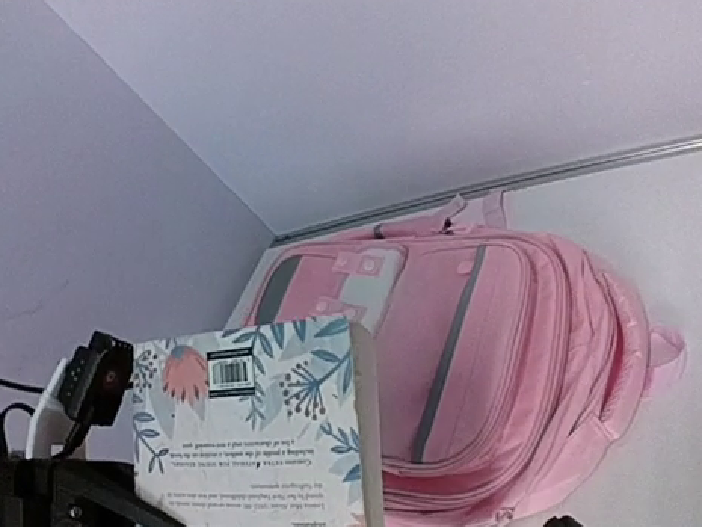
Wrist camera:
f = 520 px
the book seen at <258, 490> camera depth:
22.7 cm
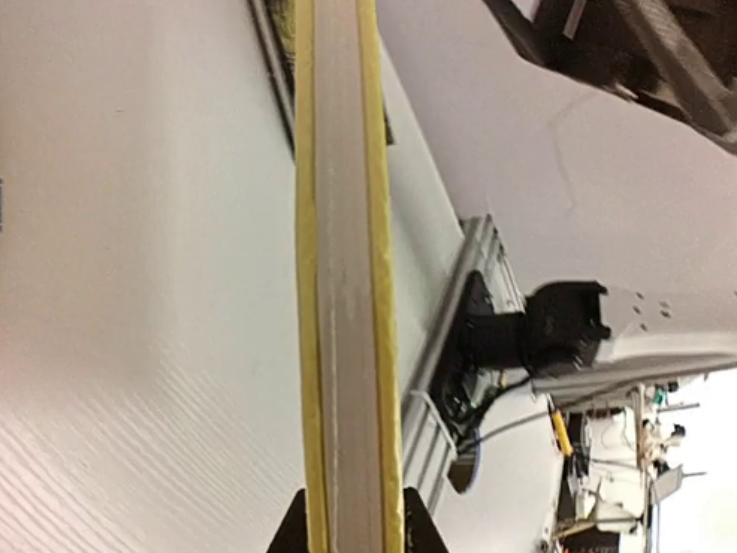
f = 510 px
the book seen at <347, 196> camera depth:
6.5 cm
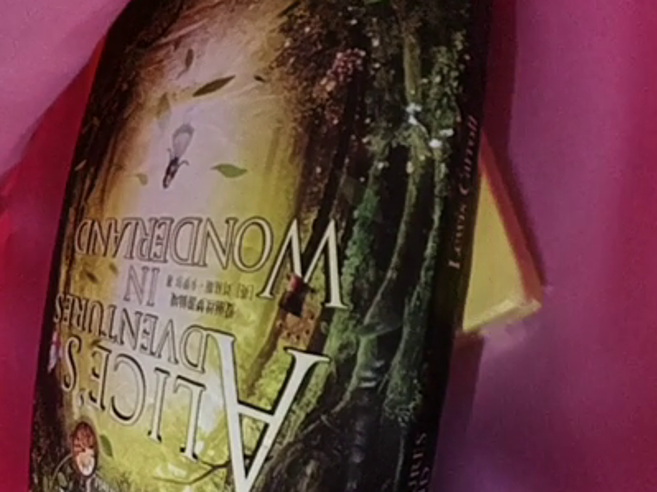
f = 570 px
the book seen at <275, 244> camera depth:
10.8 cm
